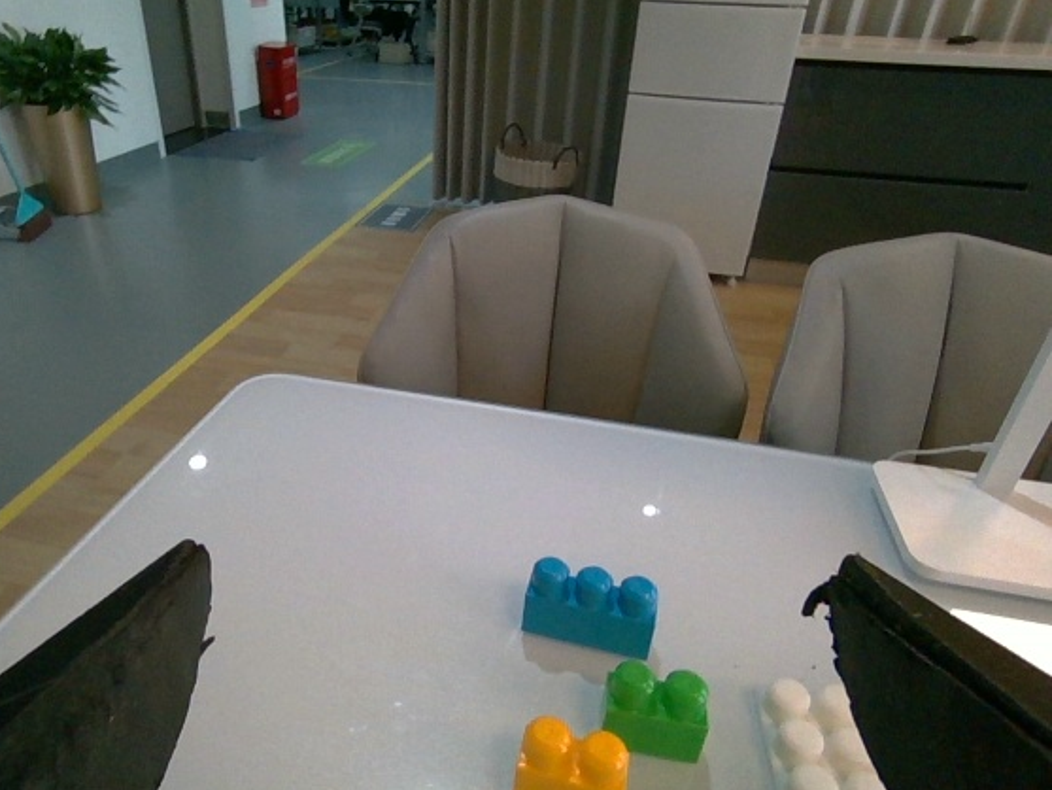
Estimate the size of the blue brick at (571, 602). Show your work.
Physical size: about 9.3 cm
Edges: (526, 592), (655, 621)
Apparent size = sqrt((655 - 526)^2 + (621 - 592)^2) = 132 px
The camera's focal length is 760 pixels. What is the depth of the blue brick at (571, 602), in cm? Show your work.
Distance from the camera = focal length * physical size / apparent size = 760 * 9.3 / 132 = 53.5 cm
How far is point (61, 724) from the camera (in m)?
0.068
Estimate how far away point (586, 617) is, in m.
0.547
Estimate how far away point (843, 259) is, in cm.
87.6
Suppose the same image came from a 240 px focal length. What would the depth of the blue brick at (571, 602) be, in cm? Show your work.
Distance from the camera = focal length * physical size / apparent size = 240 * 9.3 / 132 = 16.9 cm
